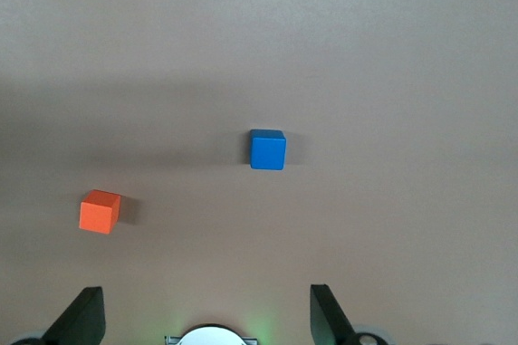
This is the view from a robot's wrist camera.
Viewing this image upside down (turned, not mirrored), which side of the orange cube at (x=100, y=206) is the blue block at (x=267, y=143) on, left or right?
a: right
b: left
b
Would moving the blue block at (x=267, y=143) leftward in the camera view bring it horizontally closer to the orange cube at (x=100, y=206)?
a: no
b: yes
b
